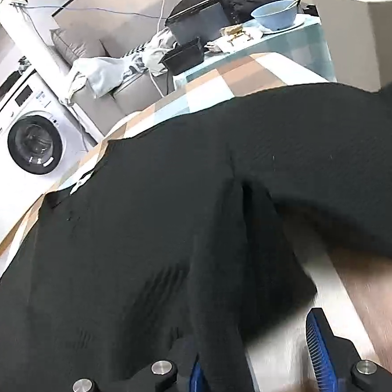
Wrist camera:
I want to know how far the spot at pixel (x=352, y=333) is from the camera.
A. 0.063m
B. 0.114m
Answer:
B.
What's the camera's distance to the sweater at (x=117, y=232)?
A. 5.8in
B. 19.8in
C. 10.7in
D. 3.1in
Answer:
C.
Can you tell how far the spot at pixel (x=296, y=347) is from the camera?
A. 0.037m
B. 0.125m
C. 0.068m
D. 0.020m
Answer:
B.
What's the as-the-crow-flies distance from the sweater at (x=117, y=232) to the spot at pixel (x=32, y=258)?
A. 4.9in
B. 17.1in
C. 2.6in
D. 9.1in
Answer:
D.
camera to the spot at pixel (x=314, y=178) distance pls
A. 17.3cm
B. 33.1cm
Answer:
A.
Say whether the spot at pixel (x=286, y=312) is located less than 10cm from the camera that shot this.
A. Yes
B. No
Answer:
B.
